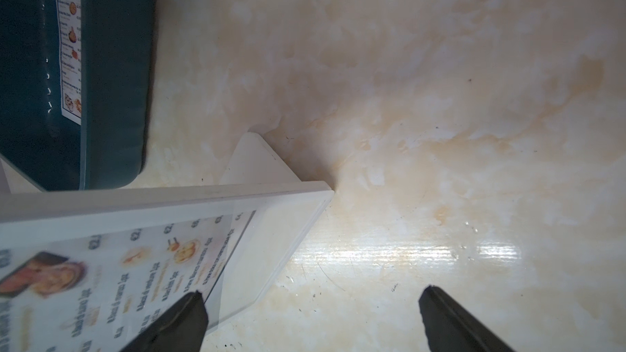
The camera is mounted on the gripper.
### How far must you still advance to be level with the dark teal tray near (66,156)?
9.9in.

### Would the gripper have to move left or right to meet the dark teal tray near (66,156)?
Left.

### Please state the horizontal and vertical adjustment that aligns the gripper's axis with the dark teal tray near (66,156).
14.6in to the left; 1.8in down.

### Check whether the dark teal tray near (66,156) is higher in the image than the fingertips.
Yes.

